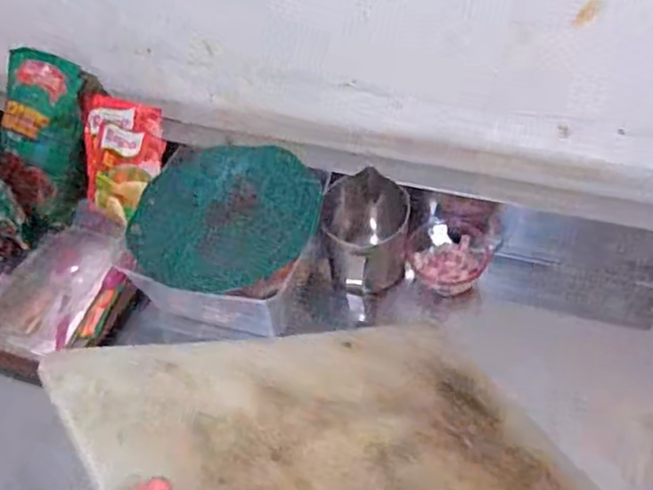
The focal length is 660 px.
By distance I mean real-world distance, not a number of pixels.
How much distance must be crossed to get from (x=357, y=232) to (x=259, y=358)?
277mm

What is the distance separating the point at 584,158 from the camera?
74.2 centimetres

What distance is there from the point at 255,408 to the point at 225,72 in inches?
17.75

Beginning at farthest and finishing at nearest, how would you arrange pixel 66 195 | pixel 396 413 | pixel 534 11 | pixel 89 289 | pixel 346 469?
pixel 66 195
pixel 89 289
pixel 534 11
pixel 396 413
pixel 346 469

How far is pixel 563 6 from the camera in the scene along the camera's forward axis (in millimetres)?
691

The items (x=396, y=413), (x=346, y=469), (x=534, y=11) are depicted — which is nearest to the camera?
(x=346, y=469)

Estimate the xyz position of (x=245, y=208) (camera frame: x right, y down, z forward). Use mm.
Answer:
(-93, -41, 764)

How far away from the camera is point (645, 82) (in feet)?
2.281

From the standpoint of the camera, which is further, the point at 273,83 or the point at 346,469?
the point at 273,83

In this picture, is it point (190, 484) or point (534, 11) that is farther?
point (534, 11)

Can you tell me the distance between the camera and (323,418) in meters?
0.488

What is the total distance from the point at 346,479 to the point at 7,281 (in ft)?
1.815

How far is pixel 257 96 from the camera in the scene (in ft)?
2.542

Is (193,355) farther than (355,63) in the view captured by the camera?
No

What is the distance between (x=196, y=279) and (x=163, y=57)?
0.886ft

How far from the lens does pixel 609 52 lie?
2.284 feet

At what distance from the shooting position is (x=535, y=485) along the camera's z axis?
21.91 inches

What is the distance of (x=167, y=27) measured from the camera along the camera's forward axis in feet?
2.510

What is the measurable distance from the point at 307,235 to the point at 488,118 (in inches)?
9.53

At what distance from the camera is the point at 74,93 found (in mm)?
819

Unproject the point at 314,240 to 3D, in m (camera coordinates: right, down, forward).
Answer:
(-0.013, -0.004, 0.727)

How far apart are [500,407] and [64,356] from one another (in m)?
0.410

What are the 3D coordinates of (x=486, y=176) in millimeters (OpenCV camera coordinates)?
(186, -79, 769)
